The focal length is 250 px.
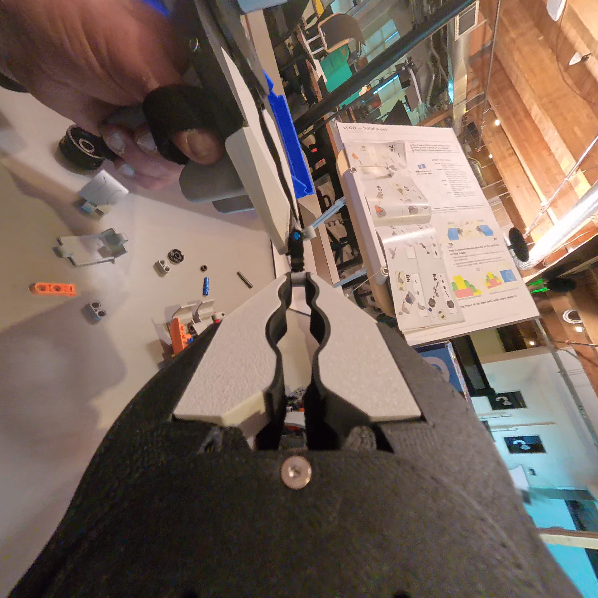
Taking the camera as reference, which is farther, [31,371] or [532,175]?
[532,175]

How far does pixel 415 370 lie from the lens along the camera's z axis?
76mm

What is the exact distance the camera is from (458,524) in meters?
0.043

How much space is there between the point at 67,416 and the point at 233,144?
0.208 metres

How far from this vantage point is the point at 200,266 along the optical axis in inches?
12.37

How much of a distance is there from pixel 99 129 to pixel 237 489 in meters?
0.226

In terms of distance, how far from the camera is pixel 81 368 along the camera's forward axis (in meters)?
0.187

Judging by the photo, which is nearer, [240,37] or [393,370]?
[393,370]

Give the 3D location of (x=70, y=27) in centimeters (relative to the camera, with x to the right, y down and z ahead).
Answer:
(-10.9, -13.0, 12.0)

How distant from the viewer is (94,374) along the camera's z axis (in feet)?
0.631

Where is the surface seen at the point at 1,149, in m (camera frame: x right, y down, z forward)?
(-0.222, -0.112, 0.187)

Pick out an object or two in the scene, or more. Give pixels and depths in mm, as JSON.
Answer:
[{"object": "black wheel", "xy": [81, 149], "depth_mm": 215}, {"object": "orange beam", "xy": [53, 288], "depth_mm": 184}, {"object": "grey connector", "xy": [309, 232], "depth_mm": 153}, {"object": "instruction sheet", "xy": [437, 226], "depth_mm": 461}, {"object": "black pin", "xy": [296, 258], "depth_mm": 145}]

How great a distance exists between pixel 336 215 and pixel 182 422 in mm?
3055

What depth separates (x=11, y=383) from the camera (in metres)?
0.156

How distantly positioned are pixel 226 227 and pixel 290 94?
314.7 centimetres

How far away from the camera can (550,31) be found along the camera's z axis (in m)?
3.516

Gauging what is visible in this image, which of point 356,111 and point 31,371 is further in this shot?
point 356,111

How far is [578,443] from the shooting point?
495.3 cm
